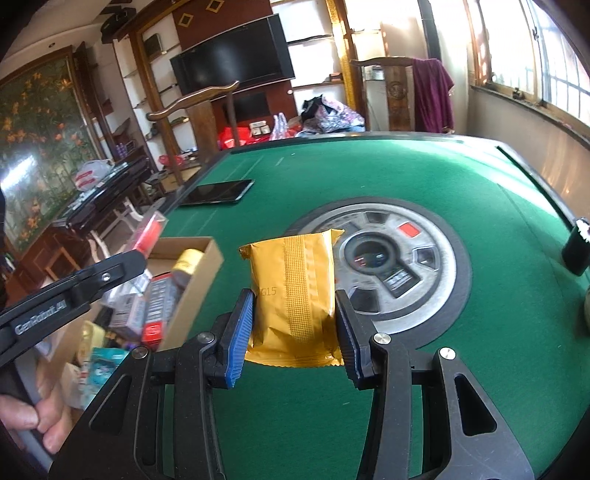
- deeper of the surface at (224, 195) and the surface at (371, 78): The surface at (371, 78)
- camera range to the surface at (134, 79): 68 inches
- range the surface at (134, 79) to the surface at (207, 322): 124 inches
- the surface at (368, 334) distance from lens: 3 inches
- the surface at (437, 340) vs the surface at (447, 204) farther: The surface at (447, 204)
